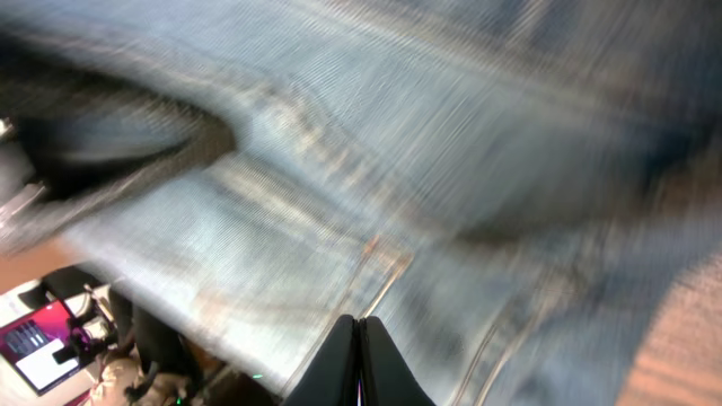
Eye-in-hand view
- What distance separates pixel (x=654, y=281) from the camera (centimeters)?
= 11.5
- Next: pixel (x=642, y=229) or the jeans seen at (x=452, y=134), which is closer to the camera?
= pixel (x=642, y=229)
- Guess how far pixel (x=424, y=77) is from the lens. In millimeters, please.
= 136
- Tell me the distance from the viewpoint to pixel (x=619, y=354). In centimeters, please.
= 13.5
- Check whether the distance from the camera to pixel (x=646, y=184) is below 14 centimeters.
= Yes.
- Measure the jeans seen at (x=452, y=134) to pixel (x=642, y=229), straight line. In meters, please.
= 0.068
